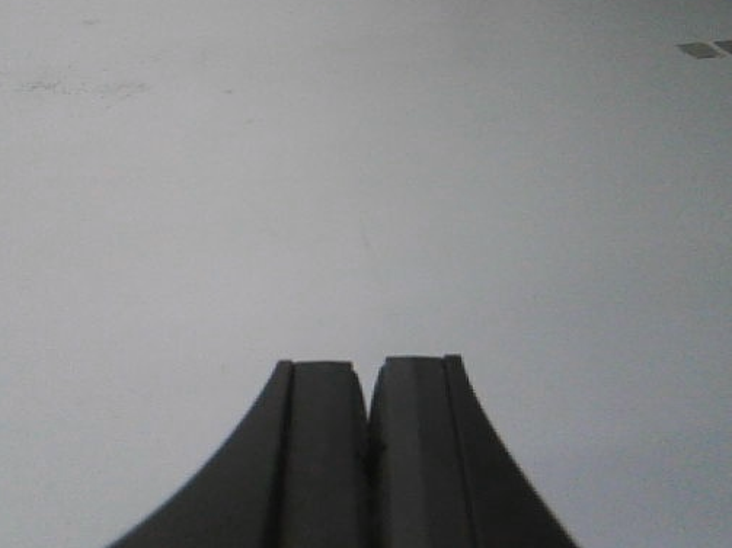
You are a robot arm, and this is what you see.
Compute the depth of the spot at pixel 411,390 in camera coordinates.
10.9 cm
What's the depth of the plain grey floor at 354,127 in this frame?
183.8 cm
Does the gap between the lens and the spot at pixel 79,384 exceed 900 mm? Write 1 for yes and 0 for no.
1
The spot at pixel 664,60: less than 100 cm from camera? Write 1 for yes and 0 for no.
0
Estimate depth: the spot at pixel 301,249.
146.0 cm
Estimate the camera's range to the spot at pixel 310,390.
11.4 cm
